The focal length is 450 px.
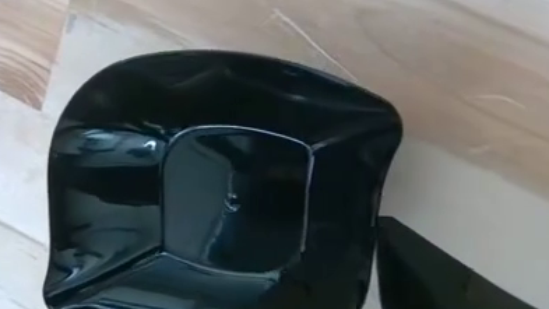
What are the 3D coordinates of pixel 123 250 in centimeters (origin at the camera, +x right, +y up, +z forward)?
(-3.5, -2.3, 11.2)

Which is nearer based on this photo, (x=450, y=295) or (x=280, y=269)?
(x=450, y=295)

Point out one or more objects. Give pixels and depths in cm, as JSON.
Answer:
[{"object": "square black plate", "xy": [211, 188], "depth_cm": 10.6}]

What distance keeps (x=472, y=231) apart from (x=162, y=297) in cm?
8.2

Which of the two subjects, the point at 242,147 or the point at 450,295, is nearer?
the point at 450,295

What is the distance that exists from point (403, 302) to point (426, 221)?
48mm

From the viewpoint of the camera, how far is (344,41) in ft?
0.401

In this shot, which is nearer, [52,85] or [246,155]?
[246,155]

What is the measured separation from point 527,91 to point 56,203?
0.119m

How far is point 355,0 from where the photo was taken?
120mm

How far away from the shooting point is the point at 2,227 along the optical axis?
170mm

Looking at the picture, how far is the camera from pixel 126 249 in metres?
0.112

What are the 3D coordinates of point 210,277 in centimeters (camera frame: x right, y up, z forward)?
(-1.5, -2.9, 10.9)

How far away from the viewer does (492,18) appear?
11.0 centimetres

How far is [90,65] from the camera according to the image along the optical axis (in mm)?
148

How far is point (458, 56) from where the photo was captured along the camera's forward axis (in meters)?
0.114

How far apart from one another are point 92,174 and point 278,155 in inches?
1.72

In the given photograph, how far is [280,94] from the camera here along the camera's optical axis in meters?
0.101
